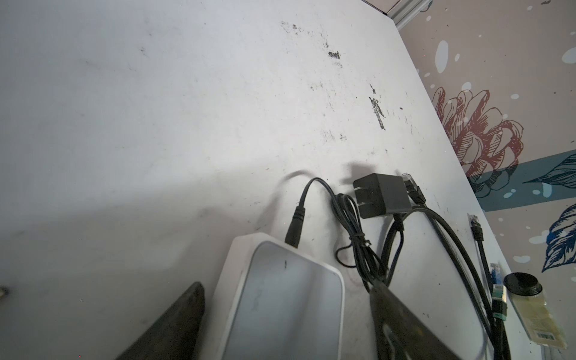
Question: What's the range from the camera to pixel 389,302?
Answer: About 7.9cm.

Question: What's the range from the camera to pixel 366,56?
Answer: About 31.9cm.

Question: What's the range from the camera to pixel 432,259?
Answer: About 24.2cm.

